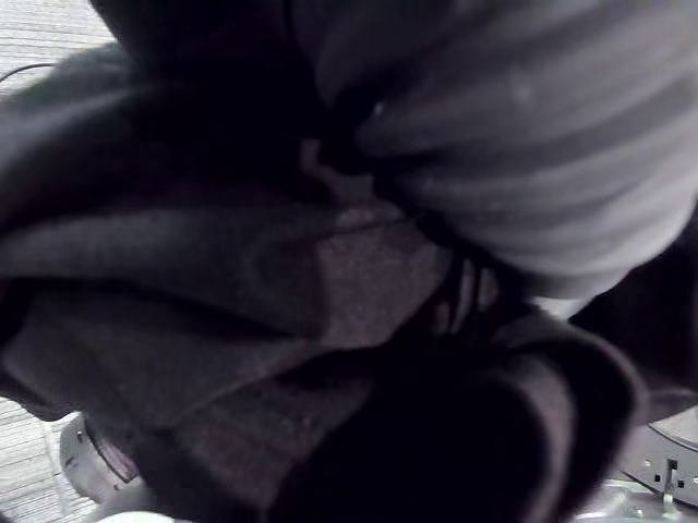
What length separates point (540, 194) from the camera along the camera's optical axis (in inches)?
2.79

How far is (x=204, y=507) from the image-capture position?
81 mm

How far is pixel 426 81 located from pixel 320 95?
2.7cm

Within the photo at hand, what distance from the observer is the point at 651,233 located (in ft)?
0.249

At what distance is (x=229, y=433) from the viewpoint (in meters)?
0.081

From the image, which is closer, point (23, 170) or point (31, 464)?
point (23, 170)

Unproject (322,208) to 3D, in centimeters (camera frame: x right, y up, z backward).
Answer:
(-0.9, 1.6, -8.5)

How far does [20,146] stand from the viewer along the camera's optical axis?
9.0 centimetres

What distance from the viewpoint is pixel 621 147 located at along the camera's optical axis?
0.203 ft

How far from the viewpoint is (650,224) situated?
0.074m

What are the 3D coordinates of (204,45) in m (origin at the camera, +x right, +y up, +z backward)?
(-0.033, 0.049, -0.072)

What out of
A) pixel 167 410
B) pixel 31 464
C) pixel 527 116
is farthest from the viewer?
pixel 31 464

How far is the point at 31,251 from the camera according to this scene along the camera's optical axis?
8.1 cm

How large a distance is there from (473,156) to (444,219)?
19mm

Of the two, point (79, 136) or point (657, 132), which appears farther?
point (79, 136)

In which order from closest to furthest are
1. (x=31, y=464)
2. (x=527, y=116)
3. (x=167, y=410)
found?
(x=527, y=116), (x=167, y=410), (x=31, y=464)

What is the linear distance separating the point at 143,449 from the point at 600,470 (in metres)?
0.112

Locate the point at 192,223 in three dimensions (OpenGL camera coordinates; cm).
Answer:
(-4.3, 1.3, -8.7)

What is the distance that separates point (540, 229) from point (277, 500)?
0.086 meters

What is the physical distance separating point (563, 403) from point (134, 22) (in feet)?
0.433

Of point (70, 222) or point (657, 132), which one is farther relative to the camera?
point (70, 222)

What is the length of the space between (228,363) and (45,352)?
0.160 ft

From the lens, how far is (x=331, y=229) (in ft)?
0.282
